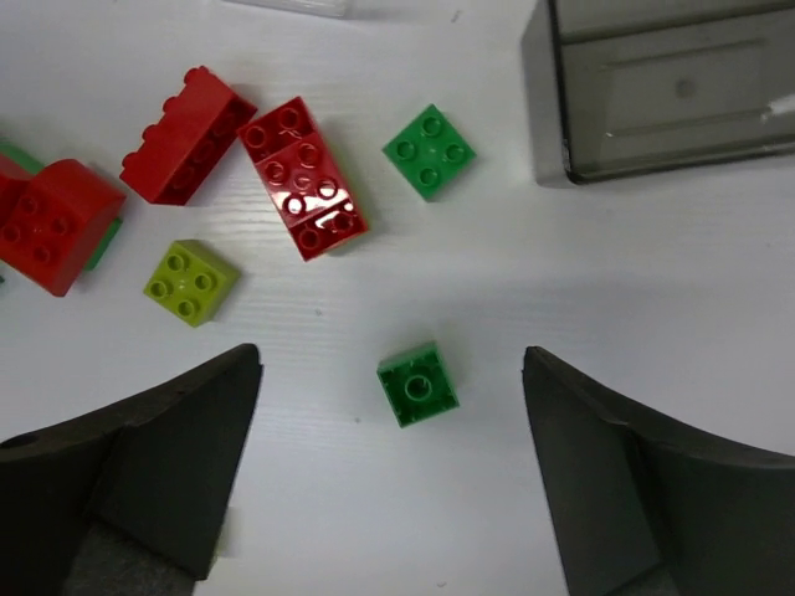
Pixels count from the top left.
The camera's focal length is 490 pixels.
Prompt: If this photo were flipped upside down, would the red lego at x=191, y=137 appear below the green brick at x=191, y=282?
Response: yes

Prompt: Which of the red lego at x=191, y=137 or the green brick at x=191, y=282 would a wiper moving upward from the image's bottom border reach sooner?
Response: the green brick

